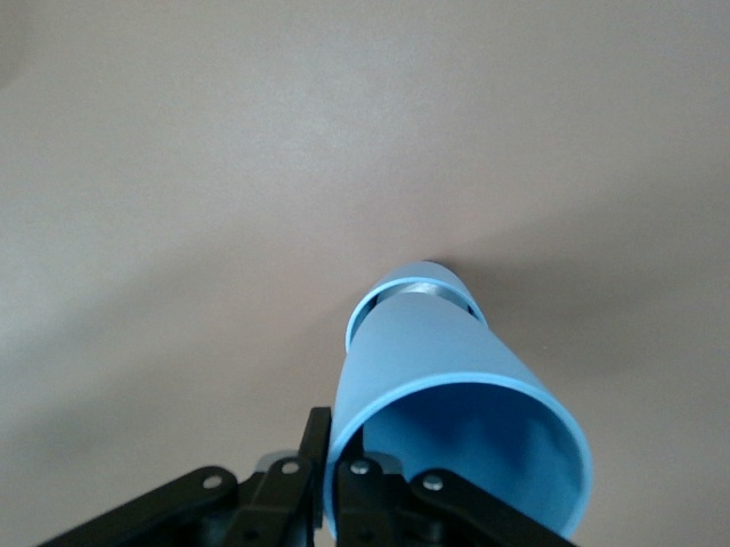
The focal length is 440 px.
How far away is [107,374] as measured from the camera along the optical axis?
404 mm

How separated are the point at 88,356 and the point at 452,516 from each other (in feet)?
1.35

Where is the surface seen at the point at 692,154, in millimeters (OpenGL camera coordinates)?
(216, 81, -291)

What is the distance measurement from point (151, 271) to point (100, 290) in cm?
5.4

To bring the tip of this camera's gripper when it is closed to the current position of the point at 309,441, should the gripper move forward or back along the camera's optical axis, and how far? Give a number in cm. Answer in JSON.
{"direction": "back", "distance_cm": 3.0}

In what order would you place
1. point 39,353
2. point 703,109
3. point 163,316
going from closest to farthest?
point 703,109 < point 163,316 < point 39,353

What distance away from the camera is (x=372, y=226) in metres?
0.34

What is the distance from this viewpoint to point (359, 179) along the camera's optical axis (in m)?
0.33

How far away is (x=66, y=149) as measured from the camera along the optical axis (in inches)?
14.14

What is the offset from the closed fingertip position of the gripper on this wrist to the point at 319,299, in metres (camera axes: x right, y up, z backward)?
(-0.028, 0.041, -0.191)

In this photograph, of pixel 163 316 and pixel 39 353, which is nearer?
pixel 163 316

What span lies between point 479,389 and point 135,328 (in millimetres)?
318

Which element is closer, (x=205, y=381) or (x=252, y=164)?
(x=252, y=164)

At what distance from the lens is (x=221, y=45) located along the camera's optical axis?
32.2 centimetres

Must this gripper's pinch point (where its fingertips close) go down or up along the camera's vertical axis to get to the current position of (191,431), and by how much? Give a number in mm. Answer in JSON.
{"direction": "down", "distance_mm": 84}

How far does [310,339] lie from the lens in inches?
14.36

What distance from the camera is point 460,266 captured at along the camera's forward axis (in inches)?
13.09

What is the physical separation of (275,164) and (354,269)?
100 mm

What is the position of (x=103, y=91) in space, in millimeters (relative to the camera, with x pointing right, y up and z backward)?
(-208, 144, -343)

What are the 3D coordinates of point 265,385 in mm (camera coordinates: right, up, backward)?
(-89, -96, -381)

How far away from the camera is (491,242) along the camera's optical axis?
324 millimetres

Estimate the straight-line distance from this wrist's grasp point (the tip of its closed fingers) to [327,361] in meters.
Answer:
0.20

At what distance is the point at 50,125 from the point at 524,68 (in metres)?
0.37

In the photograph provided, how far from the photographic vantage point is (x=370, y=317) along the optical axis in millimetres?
211

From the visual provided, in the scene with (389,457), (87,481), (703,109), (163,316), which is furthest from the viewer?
(87,481)

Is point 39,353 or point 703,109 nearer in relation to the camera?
point 703,109

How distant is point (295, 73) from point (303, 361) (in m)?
0.23
